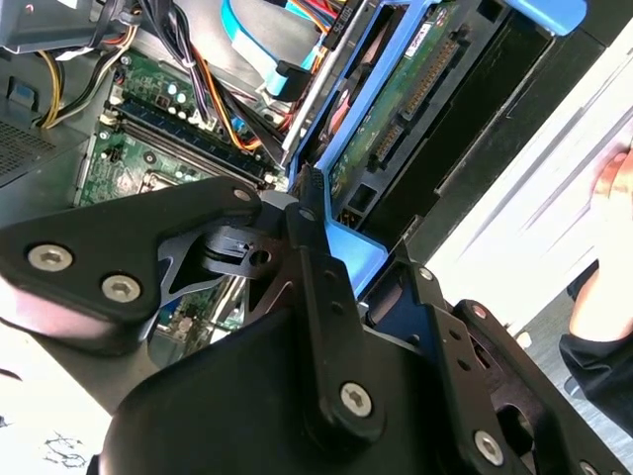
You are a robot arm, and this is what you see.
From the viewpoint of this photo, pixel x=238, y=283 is 35.2 centimeters away.
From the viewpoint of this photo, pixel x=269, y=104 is 30.2 centimeters away.
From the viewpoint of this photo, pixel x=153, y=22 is 25.4 centimeters away.
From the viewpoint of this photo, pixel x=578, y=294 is 52.4 centimeters away.
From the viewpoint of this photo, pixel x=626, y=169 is 35.6 centimeters away.
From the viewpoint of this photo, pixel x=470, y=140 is 12.3 centimeters away.
